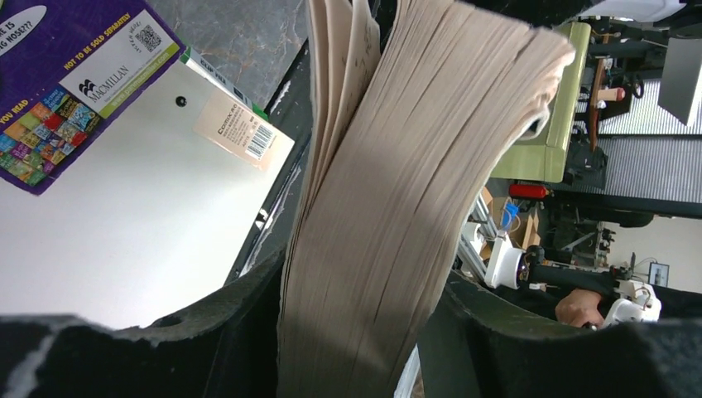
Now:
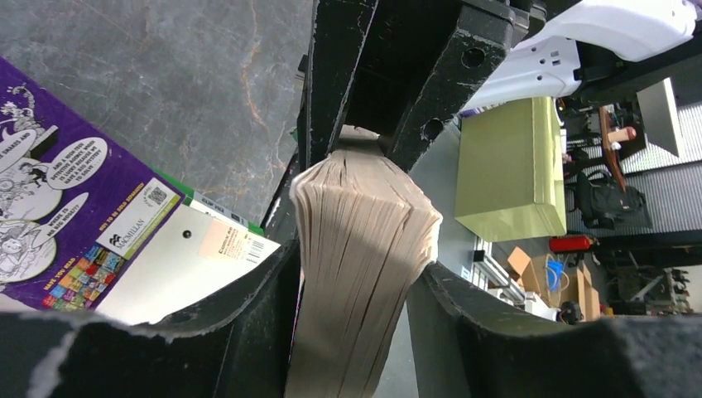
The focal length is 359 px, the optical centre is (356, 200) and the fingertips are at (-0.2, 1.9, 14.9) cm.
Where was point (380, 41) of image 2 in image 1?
out of view
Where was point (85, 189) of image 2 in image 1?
[42, 2]
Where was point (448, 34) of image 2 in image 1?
out of view
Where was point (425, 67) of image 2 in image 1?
out of view
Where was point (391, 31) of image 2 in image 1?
out of view
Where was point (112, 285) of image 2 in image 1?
[83, 149]
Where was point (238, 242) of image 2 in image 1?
[241, 124]
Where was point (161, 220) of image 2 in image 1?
[151, 75]
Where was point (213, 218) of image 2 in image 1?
[214, 87]
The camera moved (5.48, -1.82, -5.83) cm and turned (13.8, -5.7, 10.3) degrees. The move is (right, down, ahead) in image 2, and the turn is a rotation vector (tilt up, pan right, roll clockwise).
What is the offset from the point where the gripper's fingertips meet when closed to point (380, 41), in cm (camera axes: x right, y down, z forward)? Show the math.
Same point in image 1: out of view, so can't triangulate
Depth by eye ≈ 14.7 cm
Right of the camera = (x − centre x) × depth ÷ focal length = (380 − 356) × 14.7 ÷ 359 = 1.0 cm
Down from the camera = (y − centre y) × depth ÷ focal length = (41 − 200) × 14.7 ÷ 359 = -6.5 cm
Offset = (right, down, depth) − fingertips = (1.0, -6.5, 14.7) − (-0.2, 1.9, 14.9) = (1.2, -8.4, -0.2) cm
Is that point where the fingertips would close? no
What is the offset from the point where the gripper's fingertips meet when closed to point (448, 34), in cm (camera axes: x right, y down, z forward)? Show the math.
Same point in image 1: out of view, so can't triangulate
Depth by eye ≈ 13.5 cm
Right of the camera = (x − centre x) × depth ÷ focal length = (448 − 356) × 13.5 ÷ 359 = 3.5 cm
Down from the camera = (y − centre y) × depth ÷ focal length = (34 − 200) × 13.5 ÷ 359 = -6.2 cm
Offset = (right, down, depth) − fingertips = (3.5, -6.2, 13.5) − (-0.2, 1.9, 14.9) = (3.7, -8.1, -1.4) cm
Is that point where the fingertips would close? no
